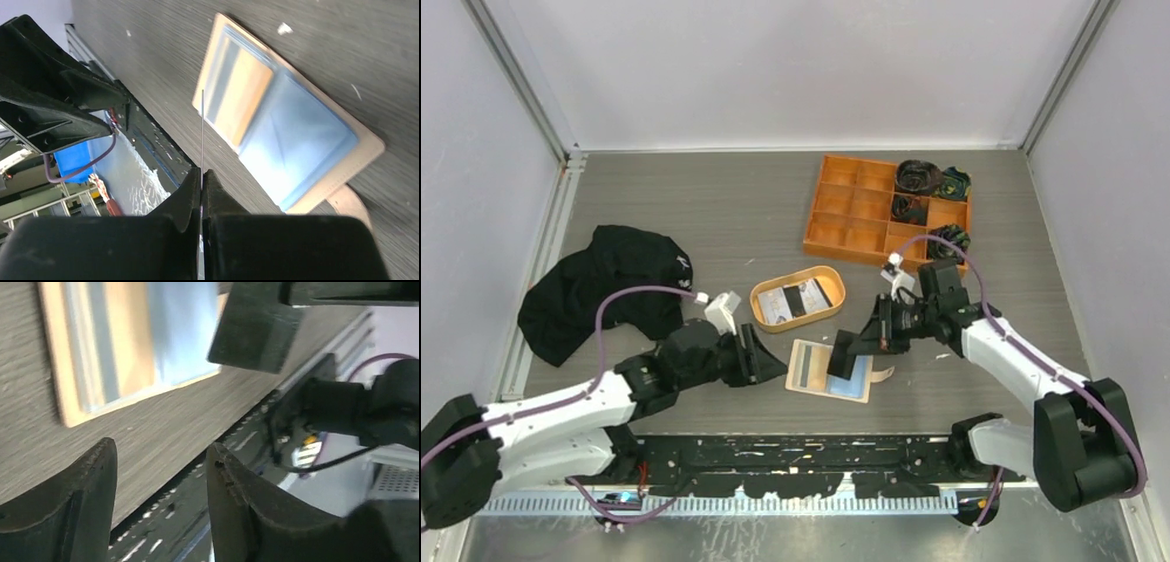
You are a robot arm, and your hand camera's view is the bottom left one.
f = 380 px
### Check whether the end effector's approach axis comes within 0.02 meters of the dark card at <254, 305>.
No.

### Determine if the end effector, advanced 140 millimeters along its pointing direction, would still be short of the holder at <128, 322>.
No.

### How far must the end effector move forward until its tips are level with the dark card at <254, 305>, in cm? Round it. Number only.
10

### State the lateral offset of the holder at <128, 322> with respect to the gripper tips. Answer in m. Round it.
left by 0.02

